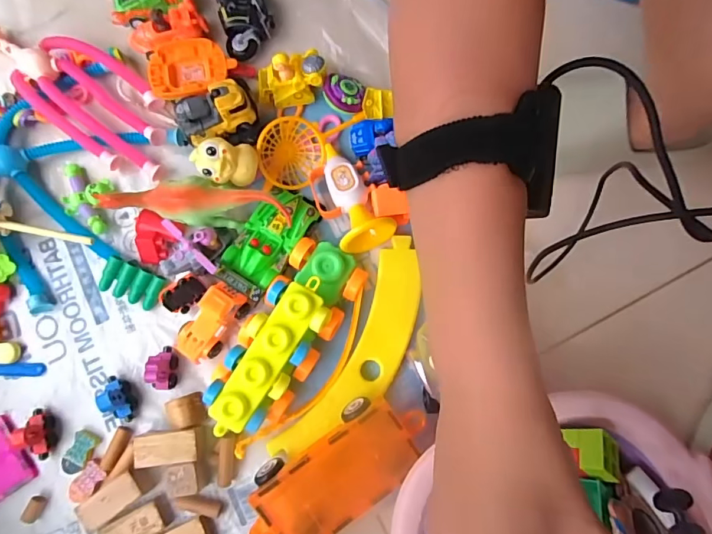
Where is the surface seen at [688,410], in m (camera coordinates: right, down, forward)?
(0.342, 0.148, 0.478)

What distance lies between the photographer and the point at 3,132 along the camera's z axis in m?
0.531

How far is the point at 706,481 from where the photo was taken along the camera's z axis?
0.388m

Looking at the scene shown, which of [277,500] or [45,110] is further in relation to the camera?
[45,110]

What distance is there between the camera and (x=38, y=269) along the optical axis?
514 mm

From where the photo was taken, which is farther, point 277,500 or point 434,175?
point 277,500

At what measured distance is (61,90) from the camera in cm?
54.5

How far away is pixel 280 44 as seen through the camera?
1.845 feet

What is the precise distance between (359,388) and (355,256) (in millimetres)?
140

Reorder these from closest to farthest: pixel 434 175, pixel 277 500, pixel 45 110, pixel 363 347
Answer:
pixel 434 175
pixel 277 500
pixel 363 347
pixel 45 110

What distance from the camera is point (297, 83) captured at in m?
0.514

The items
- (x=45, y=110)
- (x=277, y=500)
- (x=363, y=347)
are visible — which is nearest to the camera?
(x=277, y=500)

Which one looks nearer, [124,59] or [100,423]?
[100,423]

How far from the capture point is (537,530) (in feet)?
0.619

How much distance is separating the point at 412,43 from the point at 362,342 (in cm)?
32.9

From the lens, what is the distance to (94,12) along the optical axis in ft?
1.889

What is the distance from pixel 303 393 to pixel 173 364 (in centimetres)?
14.0

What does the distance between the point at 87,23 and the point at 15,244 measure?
284mm

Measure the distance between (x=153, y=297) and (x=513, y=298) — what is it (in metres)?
0.408

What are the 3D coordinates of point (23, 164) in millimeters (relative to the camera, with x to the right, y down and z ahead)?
(-371, -114, 520)

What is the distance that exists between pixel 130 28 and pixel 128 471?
502 millimetres

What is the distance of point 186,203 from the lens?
0.454 m

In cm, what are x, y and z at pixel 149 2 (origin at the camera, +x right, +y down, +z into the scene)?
(-24.0, -30.8, 54.0)
